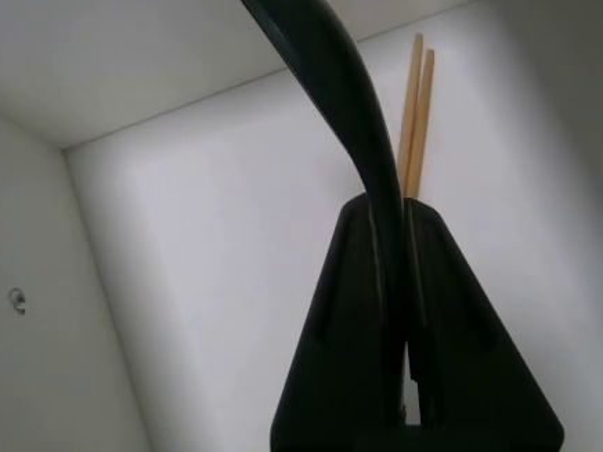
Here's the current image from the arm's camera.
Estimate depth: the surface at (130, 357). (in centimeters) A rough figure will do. The surface at (130, 357) sits 24 cm from the camera.
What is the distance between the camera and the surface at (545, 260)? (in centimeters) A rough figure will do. The distance between the lens and the surface at (545, 260) is 22 cm.
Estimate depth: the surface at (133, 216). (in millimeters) The surface at (133, 216) has a depth from the camera of 255 mm.
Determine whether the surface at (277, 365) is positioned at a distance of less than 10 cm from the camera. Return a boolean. False
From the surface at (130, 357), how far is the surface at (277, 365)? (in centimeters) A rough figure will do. The surface at (130, 357) and the surface at (277, 365) sit about 7 cm from each other.
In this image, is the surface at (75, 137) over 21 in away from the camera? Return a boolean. False
